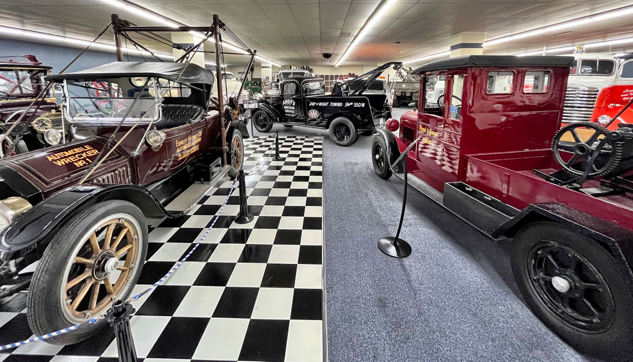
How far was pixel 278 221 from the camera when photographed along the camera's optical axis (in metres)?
3.62

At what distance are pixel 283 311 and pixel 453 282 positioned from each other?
1.41m

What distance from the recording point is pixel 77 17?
8.08 m

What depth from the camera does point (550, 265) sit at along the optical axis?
2043 millimetres

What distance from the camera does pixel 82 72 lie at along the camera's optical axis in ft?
10.0

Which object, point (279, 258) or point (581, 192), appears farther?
point (279, 258)

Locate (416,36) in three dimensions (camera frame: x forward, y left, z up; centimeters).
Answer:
(1200, -398, 576)

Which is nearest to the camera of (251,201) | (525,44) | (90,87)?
(90,87)

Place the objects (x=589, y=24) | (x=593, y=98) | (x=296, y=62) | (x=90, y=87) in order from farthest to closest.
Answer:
(x=296, y=62), (x=589, y=24), (x=593, y=98), (x=90, y=87)

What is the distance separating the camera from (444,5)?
7.40m

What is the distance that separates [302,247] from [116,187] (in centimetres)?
170

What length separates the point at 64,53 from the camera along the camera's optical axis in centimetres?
1360

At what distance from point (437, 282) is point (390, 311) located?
57 centimetres

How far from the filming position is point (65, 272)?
1.74m

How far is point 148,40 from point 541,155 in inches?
557

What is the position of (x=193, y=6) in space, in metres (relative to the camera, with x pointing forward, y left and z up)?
(7.20, 2.96, 4.18)

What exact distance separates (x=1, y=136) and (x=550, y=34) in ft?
51.1

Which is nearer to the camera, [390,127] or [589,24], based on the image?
[390,127]

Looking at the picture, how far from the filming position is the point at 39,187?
204 cm

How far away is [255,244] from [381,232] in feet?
4.46

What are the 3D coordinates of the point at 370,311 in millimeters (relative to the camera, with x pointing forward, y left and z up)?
(2182, -394, -951)

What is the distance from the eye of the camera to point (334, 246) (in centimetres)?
306

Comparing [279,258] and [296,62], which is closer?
[279,258]
